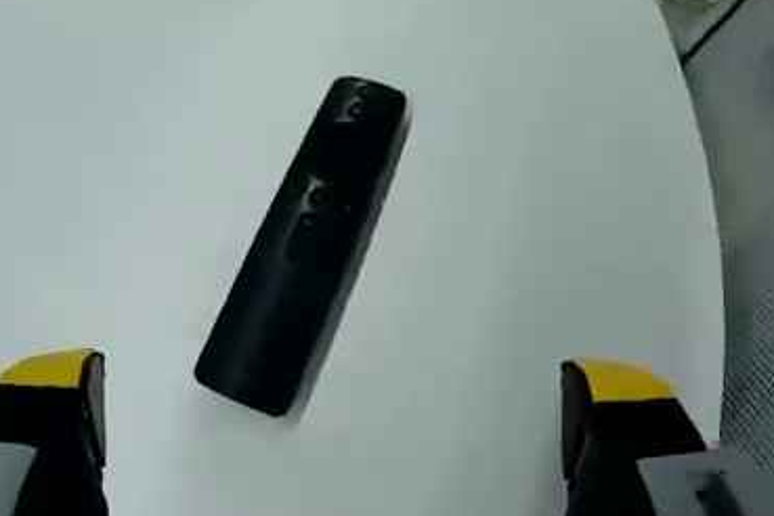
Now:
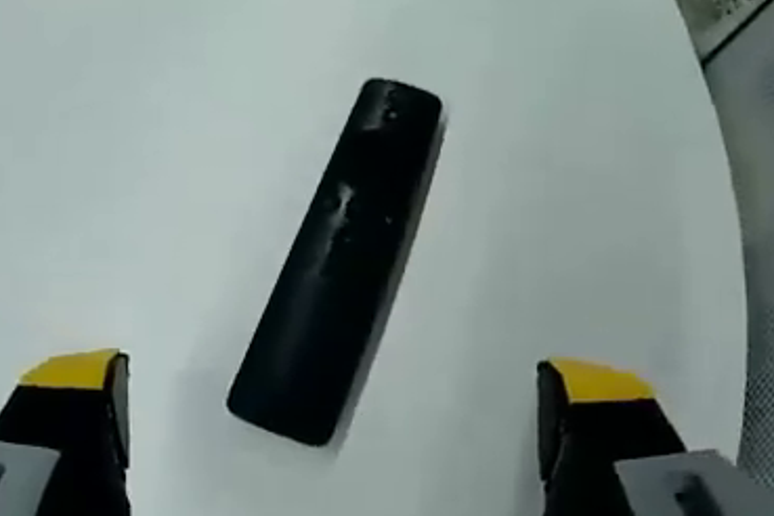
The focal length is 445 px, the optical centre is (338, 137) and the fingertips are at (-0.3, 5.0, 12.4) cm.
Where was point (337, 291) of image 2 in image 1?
[298, 272]
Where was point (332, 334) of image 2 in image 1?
[296, 315]
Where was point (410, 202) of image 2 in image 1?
[372, 190]
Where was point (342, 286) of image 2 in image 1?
[303, 268]
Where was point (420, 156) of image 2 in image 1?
[384, 147]
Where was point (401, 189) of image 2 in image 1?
[365, 178]
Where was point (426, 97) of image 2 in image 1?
[391, 93]
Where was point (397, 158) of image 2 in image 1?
[360, 149]
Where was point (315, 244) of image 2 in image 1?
[280, 229]
